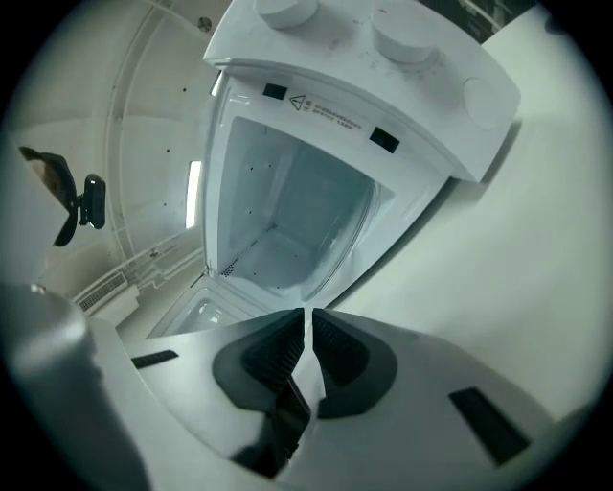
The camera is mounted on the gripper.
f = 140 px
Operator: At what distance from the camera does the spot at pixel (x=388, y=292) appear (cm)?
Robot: 13.6 cm
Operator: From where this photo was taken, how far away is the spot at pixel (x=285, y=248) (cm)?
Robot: 43.5 cm
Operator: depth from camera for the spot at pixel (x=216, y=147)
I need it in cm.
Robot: 12.6 cm
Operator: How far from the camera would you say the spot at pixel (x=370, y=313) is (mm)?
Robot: 146 mm
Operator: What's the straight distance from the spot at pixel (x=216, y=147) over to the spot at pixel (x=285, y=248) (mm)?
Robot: 335 mm
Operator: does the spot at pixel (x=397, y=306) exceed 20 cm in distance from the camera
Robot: no
